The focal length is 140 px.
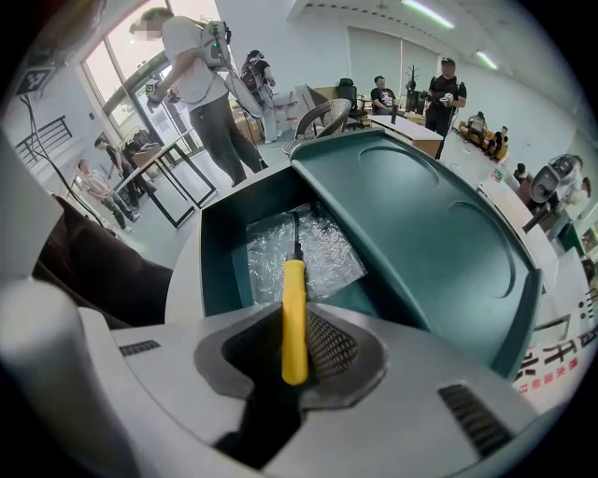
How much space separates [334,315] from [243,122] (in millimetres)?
3240

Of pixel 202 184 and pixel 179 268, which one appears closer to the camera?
pixel 179 268

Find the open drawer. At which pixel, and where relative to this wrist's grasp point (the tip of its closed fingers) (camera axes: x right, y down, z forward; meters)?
(222, 253), offset (-0.077, -0.032, 0.042)

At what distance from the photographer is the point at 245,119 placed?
2.17 m

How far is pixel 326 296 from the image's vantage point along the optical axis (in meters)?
0.12

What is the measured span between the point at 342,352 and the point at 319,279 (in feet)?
0.22

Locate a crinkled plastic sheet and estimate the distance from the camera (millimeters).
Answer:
(322, 255), 136 millimeters

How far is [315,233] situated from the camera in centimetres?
15.1

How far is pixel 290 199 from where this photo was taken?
0.18 meters

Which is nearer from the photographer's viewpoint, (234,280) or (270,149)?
(234,280)

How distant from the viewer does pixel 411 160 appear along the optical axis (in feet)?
0.38

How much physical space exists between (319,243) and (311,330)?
82 millimetres

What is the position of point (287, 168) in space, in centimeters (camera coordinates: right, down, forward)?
(-1.0, -7.3, 14.7)

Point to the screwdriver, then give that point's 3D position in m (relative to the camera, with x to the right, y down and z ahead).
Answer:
[294, 300], at (-0.001, 0.048, 0.098)

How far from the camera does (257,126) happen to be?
2.30 meters

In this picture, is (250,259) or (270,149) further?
(270,149)

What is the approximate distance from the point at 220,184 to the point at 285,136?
65.48 inches

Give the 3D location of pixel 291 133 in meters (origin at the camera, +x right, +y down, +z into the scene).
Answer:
(-0.091, -2.112, 2.547)

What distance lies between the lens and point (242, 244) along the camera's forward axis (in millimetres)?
173

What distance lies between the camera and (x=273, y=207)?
177 millimetres
